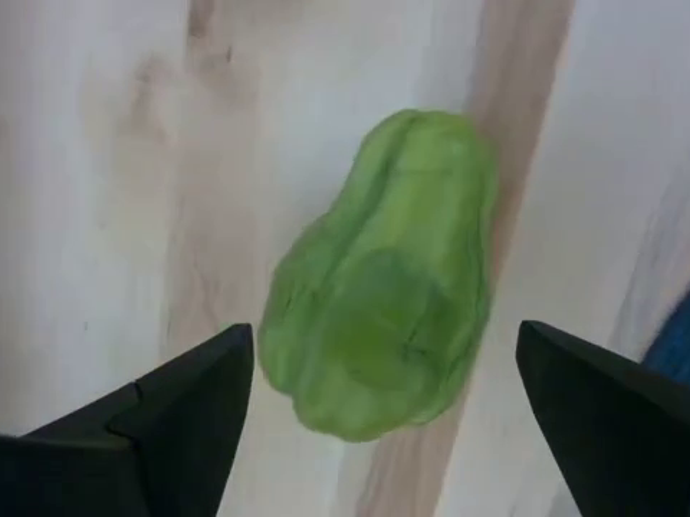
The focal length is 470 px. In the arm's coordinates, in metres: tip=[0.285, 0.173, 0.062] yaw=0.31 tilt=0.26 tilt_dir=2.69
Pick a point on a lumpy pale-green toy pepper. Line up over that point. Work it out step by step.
Lumpy pale-green toy pepper: pixel (384, 299)
Where the gripper would land: (391, 326)
Gap right in the picture: about -0.002 m
Gap up in the picture: about 0.008 m
Picture right, in the arm's axes = (cos(yaw), sin(yaw)) = (cos(0.31), sin(0.31)) = (0.952, 0.305)
Picture up, in the arm's axes = (-sin(yaw), cos(yaw)) = (-0.305, 0.952)
Move = gap right * picture right + gap up * picture up = -0.002 * (0.952, 0.305) + 0.008 * (-0.305, 0.952) = (-0.004, 0.007) m
New position = tip + move = (0.285, 0.173) + (-0.004, 0.007) = (0.281, 0.180) m
Distance to move = sqrt((-0.004)^2 + 0.007^2) = 0.008 m
Lined up already (within 0.02 m)? 0.008 < 0.02, so yes
